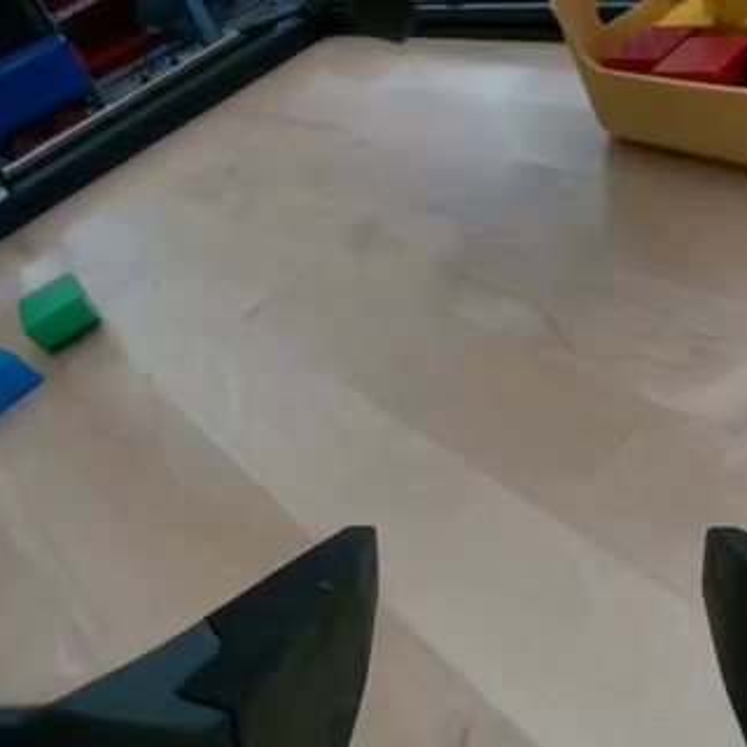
The small green cube at pixel (57, 316) sits 362mm from the camera.
Width-wise, the small green cube at pixel (57, 316) comes in at 31mm.
